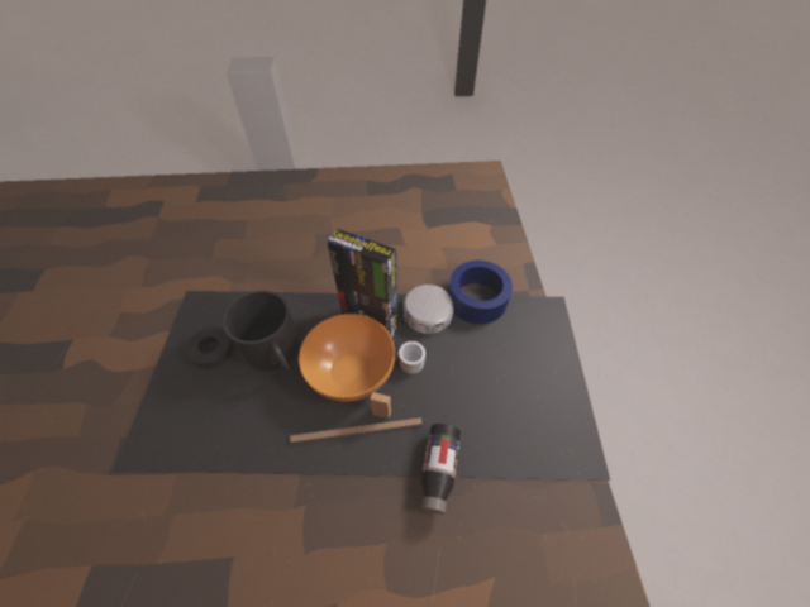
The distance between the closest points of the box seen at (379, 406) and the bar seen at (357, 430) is 7 mm.
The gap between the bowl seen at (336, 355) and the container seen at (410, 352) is 11 mm.
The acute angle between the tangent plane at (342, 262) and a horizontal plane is 90°.
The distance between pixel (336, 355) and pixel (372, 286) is 150 mm.
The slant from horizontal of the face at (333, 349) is 33°.
